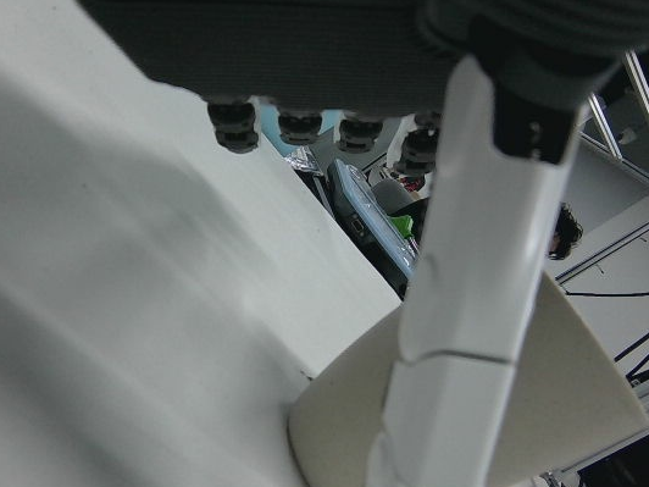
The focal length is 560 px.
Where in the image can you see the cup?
(556,409)

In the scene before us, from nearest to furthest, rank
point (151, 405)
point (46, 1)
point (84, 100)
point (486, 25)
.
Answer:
point (486, 25)
point (151, 405)
point (84, 100)
point (46, 1)

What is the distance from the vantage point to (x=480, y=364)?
8.2cm

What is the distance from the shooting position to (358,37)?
0.083 m

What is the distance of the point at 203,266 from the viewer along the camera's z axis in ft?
0.759

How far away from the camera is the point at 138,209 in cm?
21.1

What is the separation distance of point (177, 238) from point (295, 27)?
0.518 ft

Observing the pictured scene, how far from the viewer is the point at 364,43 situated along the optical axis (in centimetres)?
8.4

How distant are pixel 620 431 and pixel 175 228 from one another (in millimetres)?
172

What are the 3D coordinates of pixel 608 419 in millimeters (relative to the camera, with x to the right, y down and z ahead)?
(82, 51, 166)

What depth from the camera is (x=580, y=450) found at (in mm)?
175

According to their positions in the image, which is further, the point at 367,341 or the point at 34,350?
the point at 367,341

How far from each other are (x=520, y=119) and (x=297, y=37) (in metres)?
0.034

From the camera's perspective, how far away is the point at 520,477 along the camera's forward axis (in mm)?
181

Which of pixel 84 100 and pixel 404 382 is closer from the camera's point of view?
pixel 404 382

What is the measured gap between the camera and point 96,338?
0.481ft

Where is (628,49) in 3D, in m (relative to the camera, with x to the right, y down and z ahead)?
(0.035, -0.022, 0.067)

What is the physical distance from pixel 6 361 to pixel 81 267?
0.150 ft
